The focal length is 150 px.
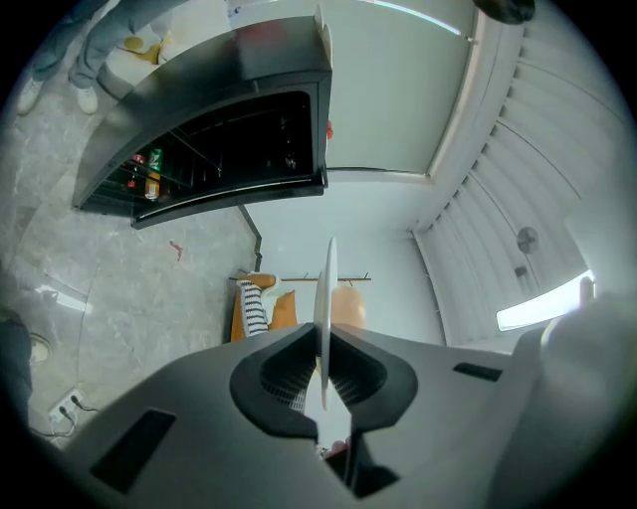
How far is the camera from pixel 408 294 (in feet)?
6.06

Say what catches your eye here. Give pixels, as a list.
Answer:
- plate (326,287)

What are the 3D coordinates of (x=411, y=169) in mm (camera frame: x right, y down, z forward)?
(1189, -1037, 1570)

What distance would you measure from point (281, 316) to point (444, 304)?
2.12 metres

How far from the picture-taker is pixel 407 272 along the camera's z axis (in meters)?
2.00

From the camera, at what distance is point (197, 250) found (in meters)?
1.05

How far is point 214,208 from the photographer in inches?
19.74

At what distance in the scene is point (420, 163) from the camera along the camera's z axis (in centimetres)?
148.1

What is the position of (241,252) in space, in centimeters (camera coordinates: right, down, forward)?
(-95.4, 0.4, 178.4)

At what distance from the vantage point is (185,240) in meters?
0.92

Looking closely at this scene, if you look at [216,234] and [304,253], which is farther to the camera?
[304,253]

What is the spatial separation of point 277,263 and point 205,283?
1100 mm

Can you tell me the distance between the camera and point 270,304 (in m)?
1.48

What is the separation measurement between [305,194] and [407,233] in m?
2.43

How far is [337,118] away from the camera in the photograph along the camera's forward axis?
1.14m

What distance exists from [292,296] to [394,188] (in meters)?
1.79

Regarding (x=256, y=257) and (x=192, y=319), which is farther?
(x=256, y=257)

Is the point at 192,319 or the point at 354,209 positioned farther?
the point at 354,209
